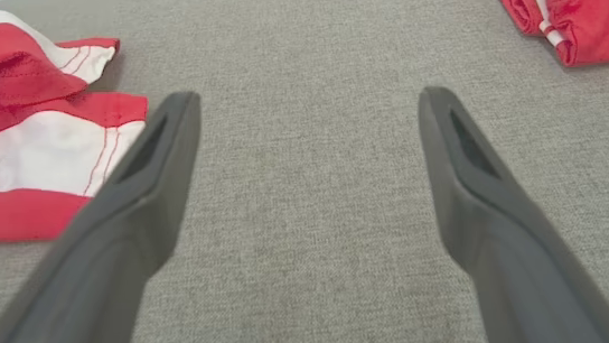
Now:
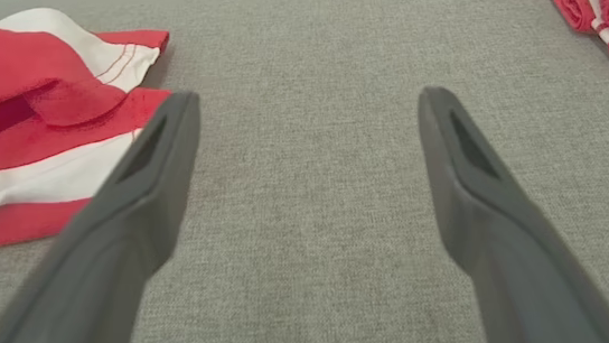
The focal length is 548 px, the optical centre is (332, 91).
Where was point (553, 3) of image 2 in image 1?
[503, 6]
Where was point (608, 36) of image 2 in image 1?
[555, 38]
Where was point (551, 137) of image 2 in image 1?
[499, 145]
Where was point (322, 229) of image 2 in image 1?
[263, 253]
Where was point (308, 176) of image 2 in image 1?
[249, 196]
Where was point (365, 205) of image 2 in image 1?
[308, 225]
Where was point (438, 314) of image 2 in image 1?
[381, 340]
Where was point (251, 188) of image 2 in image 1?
[189, 212]
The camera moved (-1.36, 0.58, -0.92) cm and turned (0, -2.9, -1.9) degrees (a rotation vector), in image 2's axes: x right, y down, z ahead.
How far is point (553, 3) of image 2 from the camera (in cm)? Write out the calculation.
In image 1: (503, 6)
Lens distortion: small
With the camera's turn undone = (503, 6) rotated by (0, 2.9, 1.9) degrees = (537, 11)
Shift in x = 537 - 553 = -16 px
Pixels from centre = 537 - 332 = 205 px
Depth = (focal length × move right - pixels from centre × move ahead) / shift = (548 × (-1.36) - 205 × (-0.92)) / (-16) = (-745.28 - (-188.6)) / (-16) = -556.68 / (-16) = 34.8 cm
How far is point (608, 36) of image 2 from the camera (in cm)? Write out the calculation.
In image 1: (555, 38)
Lens distortion: small
With the camera's turn undone = (555, 38) rotated by (0, 2.9, 1.9) degrees = (590, 45)
Shift in x = 590 - 608 = -18 px
Pixels from centre = 590 - 332 = 258 px
Depth = (focal length × move right - pixels from centre × move ahead) / shift = (548 × (-1.36) - 258 × (-0.92)) / (-18) = (-745.28 - (-237.36)) / (-18) = -507.92 / (-18) = 28.2 cm
